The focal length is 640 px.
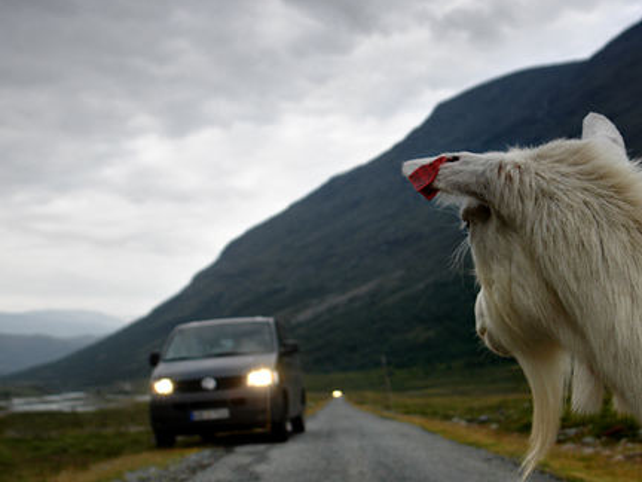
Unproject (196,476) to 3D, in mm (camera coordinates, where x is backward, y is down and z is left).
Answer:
(-10500, 3782, 1940)

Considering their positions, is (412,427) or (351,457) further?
(412,427)

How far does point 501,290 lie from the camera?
2.18 m

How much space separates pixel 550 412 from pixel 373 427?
19.8 meters

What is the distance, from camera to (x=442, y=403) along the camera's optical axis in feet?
172

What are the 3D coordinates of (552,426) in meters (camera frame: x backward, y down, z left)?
(-2.56, 0.78, -0.97)

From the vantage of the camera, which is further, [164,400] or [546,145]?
[164,400]

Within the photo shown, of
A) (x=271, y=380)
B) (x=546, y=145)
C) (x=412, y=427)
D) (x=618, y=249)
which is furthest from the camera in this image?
(x=412, y=427)

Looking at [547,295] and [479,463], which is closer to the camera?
[547,295]

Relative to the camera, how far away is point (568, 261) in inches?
77.8

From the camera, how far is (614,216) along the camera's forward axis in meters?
1.98

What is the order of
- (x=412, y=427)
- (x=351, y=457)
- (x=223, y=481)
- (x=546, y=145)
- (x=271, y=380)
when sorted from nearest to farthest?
(x=546, y=145)
(x=223, y=481)
(x=351, y=457)
(x=271, y=380)
(x=412, y=427)

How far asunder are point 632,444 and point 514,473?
508 centimetres

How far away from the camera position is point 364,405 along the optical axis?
56.6m

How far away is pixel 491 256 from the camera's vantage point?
2174 mm

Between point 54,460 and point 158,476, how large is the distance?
11.1 metres

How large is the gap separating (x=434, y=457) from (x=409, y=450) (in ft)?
4.72

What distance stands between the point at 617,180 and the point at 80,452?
22967 millimetres

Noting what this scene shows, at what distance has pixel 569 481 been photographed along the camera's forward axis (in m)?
8.34

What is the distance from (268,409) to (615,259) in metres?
12.9

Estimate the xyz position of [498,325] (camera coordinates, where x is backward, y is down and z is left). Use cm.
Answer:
(-228, 31, -66)

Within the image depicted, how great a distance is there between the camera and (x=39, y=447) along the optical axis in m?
26.5

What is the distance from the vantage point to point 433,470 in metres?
9.89
